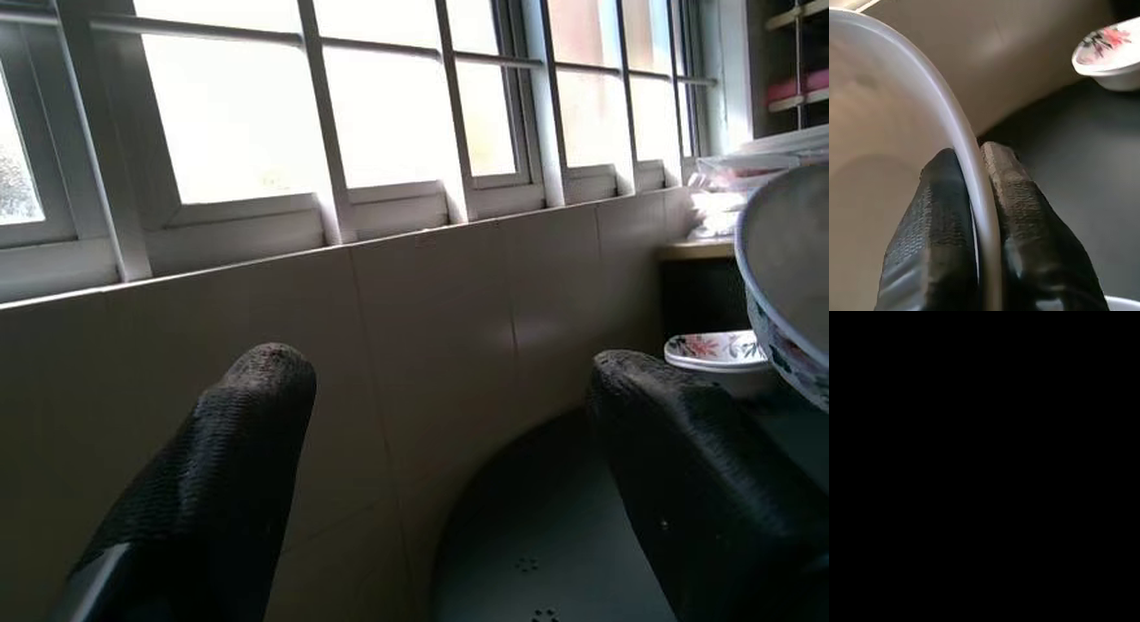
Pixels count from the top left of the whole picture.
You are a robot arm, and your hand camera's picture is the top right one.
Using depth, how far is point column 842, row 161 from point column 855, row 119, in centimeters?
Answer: around 2.1 cm
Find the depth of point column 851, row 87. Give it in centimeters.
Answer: around 11.6 cm
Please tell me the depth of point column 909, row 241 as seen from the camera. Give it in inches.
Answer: around 2.4 in
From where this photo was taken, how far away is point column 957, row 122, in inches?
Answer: around 2.7 in
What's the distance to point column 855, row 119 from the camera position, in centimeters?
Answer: around 12.8 cm
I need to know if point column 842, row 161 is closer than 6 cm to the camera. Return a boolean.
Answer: false
